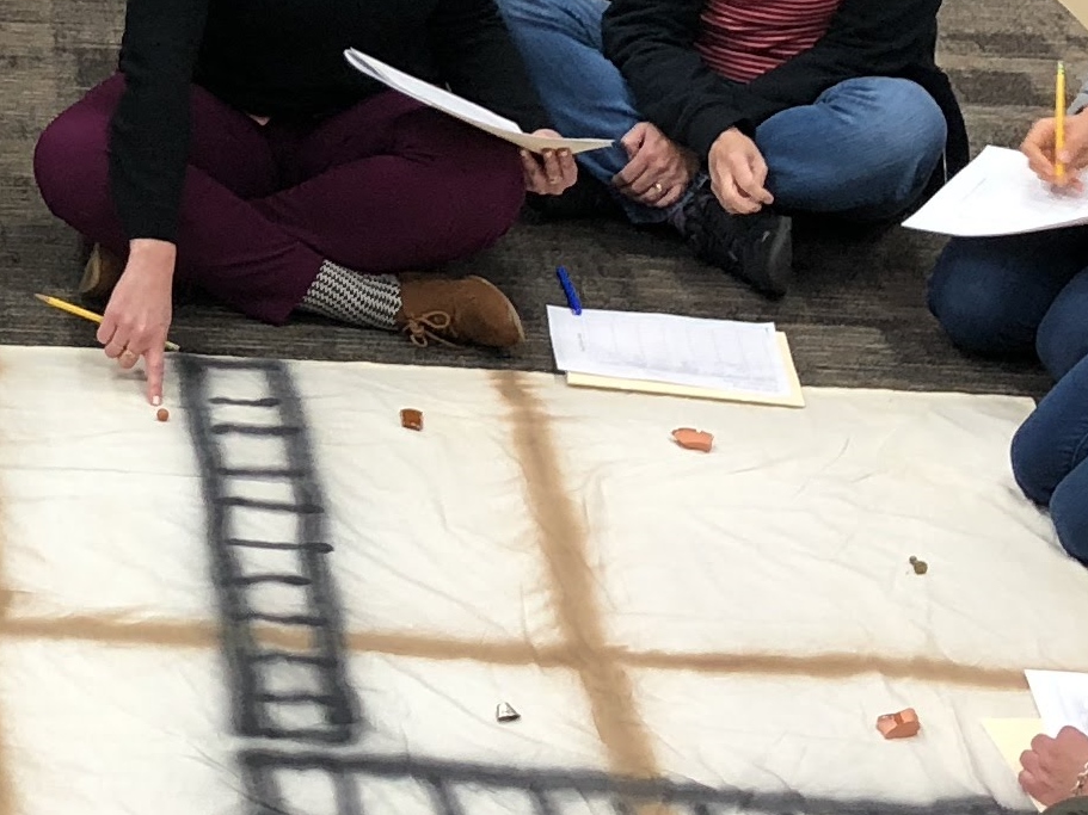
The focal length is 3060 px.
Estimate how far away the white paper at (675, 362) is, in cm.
374.8
